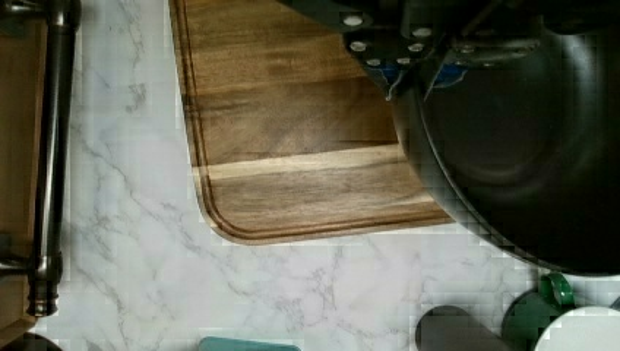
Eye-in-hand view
depth of the surface at x=135, y=154
Measure in cm. Use a full sentence. Answer: The picture puts the surface at x=135, y=154 at a depth of 47.8 cm.
Estimate how far from the lens the surface at x=285, y=126 is. Measure in cm. Use a full sentence. Answer: The estimated depth of the surface at x=285, y=126 from the camera is 46.5 cm.
What's the depth to the surface at x=398, y=243? Measure in cm. Tell me briefly. Answer: The surface at x=398, y=243 sits 48.9 cm from the camera.
Estimate the real-world distance between the surface at x=135, y=154 and the surface at x=326, y=87. Measure in cm. Use a full sentence. Answer: The segment joining the surface at x=135, y=154 and the surface at x=326, y=87 has a length of 21.4 cm.
camera to the surface at x=414, y=204 distance pls
Measure in cm. Use a full sentence. Answer: The picture puts the surface at x=414, y=204 at a depth of 47.4 cm.
